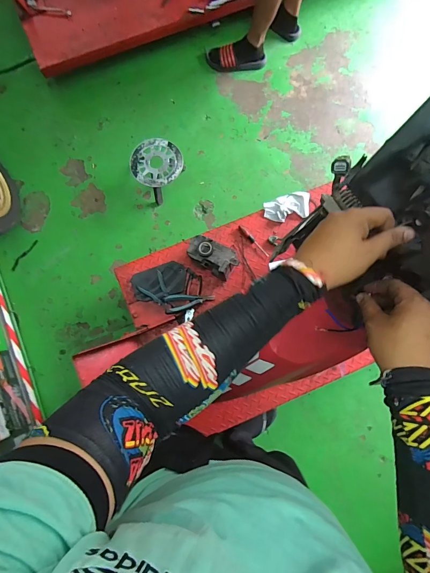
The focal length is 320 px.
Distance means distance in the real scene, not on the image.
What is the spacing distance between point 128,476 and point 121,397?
0.064m

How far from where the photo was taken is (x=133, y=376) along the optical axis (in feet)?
1.018

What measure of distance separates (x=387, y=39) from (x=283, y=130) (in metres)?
0.707

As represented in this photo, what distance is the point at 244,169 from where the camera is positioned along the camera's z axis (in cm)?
147.6

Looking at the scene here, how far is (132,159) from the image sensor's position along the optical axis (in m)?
1.341

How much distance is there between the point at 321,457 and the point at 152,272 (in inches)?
37.51

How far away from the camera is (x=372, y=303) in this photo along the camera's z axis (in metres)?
0.411

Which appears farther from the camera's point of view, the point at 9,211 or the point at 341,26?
the point at 341,26

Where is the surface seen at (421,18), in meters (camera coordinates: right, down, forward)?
(1.076, -1.401, 1.676)

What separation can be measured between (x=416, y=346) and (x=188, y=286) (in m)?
0.922

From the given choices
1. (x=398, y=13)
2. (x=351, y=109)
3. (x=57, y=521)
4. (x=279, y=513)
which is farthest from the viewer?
(x=398, y=13)

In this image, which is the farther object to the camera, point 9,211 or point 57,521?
point 9,211

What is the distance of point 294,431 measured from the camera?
126.6cm

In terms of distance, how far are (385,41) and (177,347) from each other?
198.1cm

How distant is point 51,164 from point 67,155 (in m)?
0.087

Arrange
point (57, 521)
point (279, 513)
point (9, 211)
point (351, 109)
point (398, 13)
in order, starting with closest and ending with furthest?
1. point (57, 521)
2. point (279, 513)
3. point (9, 211)
4. point (351, 109)
5. point (398, 13)

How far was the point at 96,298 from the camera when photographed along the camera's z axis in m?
1.381

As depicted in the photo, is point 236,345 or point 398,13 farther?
point 398,13

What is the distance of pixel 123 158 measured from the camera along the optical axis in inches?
58.40

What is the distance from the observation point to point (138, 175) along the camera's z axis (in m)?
1.333

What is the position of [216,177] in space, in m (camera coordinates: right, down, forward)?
(0.009, -0.500, 1.470)

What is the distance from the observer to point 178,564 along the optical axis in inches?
7.58

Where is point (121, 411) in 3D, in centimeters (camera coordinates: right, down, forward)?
(-8.2, 11.1, 28.5)
